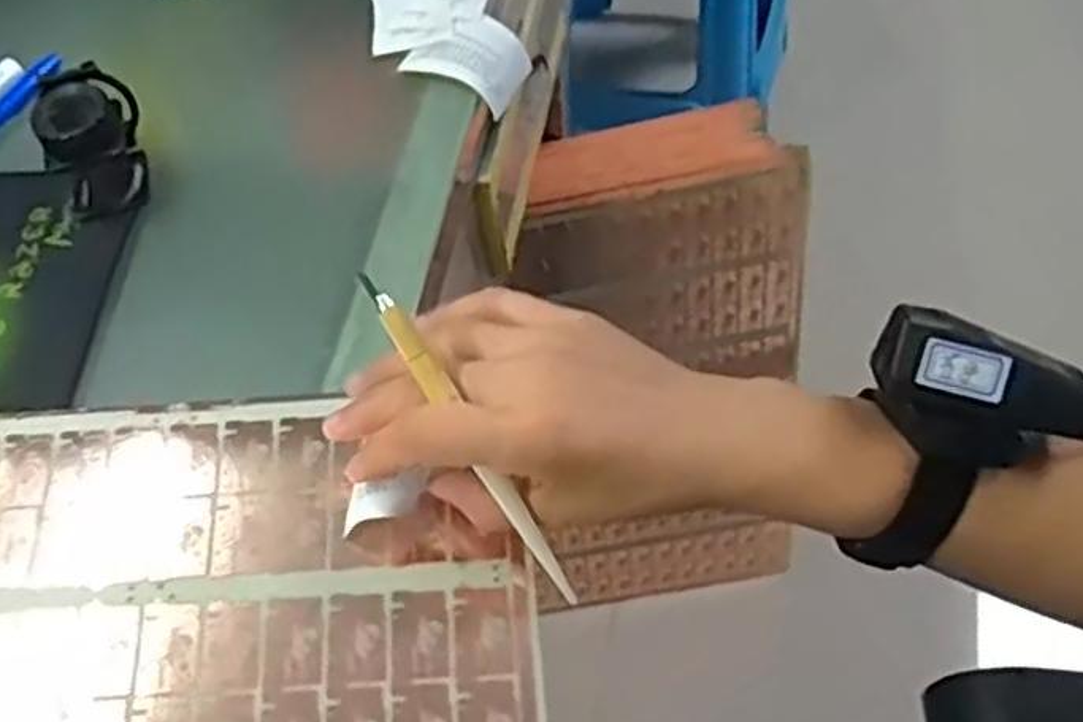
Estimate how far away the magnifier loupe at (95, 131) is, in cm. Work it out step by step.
Edge pixels: (88, 62), (88, 220)
Physical size parallel to the image plane ≈ 8.2 cm
Size in the image = 220 - 62 = 158 px
Focal length ≈ 1020 px
Depth = focal length * physical size / size in the image = 1020 * 8.2 / 158 = 52.9 cm
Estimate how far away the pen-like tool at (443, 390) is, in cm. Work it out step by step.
Edge pixels: (364, 272), (567, 604)
Physical size parallel to the image plane ≈ 14.4 cm
Size in the image = sqrt((567 - 364)^2 + (604 - 272)^2) = 389 px
Depth = focal length * physical size / size in the image = 1020 * 14.4 / 389 = 37.8 cm
